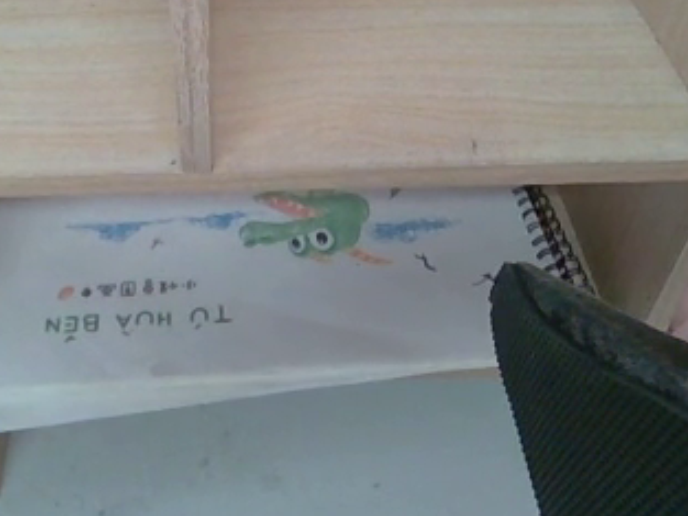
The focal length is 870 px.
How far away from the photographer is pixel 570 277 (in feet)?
1.400

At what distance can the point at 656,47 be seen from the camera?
1.179 feet

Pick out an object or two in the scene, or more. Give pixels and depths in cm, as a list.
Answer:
- spiral notebook [275, 275]: 41.6 cm

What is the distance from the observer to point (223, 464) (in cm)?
50.2

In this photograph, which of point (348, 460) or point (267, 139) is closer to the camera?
point (267, 139)

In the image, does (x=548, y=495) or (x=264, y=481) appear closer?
(x=548, y=495)

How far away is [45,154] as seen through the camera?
0.981ft

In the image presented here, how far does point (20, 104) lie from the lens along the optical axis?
31.5 centimetres

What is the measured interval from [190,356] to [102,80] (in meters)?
0.129

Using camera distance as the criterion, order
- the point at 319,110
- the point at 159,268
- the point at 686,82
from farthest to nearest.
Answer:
1. the point at 159,268
2. the point at 686,82
3. the point at 319,110

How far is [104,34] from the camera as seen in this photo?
346 millimetres

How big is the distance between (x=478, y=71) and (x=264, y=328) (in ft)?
0.481

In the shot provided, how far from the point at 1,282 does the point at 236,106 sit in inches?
6.39

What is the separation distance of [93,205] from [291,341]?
0.128m

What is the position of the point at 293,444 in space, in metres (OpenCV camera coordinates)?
(-0.031, 0.107, 0.514)

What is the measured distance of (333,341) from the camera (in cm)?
39.6

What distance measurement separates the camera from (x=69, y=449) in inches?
19.60

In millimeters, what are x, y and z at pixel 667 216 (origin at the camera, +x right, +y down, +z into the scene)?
(128, -18, 366)
